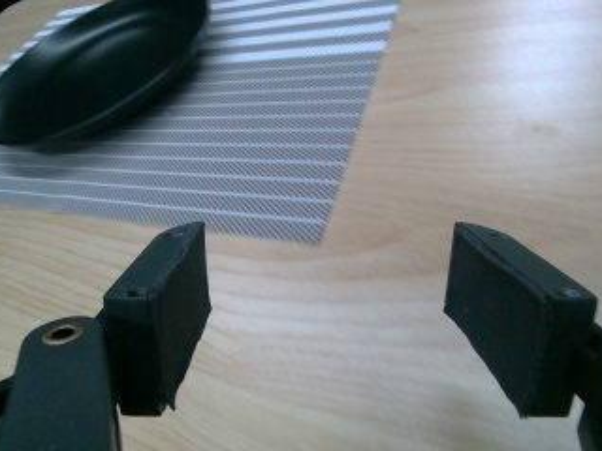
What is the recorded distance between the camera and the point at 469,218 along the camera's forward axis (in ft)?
0.585

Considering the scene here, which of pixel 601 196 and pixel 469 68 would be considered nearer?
pixel 601 196

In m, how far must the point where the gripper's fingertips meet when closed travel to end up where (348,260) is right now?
0.073

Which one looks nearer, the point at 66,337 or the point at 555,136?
the point at 66,337

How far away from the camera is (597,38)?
0.217 meters

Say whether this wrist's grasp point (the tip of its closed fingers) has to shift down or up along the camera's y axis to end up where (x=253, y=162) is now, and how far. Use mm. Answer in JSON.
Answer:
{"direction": "up", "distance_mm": 43}

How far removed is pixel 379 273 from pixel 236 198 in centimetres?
9.2

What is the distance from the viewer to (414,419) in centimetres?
14.0

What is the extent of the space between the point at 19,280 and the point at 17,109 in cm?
18.1

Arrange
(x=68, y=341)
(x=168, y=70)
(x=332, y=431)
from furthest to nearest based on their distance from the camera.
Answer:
(x=168, y=70) → (x=332, y=431) → (x=68, y=341)

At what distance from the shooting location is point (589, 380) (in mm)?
68

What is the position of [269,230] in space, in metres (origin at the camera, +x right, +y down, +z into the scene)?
(-0.016, 0.002, 0.206)

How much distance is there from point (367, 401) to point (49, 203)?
0.805 ft

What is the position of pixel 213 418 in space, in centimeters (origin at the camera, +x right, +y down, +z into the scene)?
(-3.4, 7.6, 16.0)

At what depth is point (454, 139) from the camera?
0.205m

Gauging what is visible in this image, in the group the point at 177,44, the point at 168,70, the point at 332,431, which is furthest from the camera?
the point at 177,44

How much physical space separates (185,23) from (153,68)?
52mm

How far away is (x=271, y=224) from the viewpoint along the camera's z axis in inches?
8.18

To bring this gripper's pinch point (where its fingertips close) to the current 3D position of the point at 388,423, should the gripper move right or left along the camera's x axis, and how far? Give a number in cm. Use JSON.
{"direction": "right", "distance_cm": 2.3}

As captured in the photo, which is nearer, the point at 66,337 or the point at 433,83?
the point at 66,337

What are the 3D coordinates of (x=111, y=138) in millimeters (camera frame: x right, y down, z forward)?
(-141, -65, 301)

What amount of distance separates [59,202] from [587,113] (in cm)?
31.1

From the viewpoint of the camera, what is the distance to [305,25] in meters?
0.315

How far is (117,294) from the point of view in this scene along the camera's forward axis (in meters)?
0.069

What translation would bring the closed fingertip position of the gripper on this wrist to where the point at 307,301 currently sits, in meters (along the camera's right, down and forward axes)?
(-0.004, 0.027, 0.065)

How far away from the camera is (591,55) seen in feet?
0.694

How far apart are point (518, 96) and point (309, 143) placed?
0.111m
